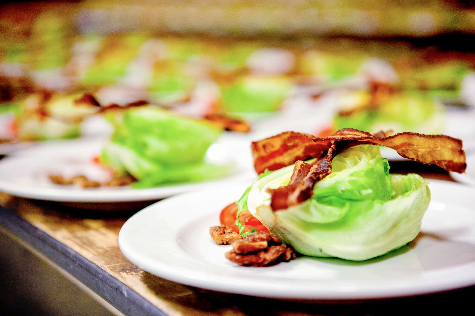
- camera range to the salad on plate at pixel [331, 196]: 42.0 cm.
